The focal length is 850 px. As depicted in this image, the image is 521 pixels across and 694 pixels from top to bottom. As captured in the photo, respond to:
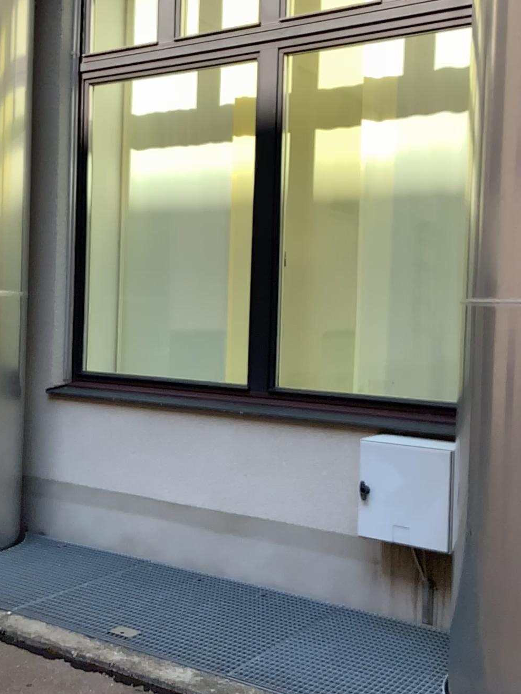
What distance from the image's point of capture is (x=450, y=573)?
347 centimetres

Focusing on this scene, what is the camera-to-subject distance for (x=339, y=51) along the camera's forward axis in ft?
14.3

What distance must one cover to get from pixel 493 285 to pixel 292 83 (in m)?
2.37

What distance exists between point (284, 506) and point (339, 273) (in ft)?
4.08

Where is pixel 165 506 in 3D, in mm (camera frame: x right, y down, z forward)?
(-481, 812, 4342)

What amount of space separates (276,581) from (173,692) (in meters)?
1.17

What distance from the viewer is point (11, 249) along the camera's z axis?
4.41 metres

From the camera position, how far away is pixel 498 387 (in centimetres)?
255

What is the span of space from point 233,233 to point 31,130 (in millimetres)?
1272

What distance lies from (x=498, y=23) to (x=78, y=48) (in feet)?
9.80

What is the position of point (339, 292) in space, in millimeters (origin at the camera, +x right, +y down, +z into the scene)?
(414, -282, 4393)

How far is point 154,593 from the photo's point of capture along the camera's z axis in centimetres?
376

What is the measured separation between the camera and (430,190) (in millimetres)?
4102

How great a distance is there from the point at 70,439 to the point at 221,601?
1457 mm

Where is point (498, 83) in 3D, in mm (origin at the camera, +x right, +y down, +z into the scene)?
(720, -799, 2532)

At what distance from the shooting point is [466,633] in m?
2.66

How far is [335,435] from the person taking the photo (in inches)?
150

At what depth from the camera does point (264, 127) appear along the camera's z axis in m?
4.62
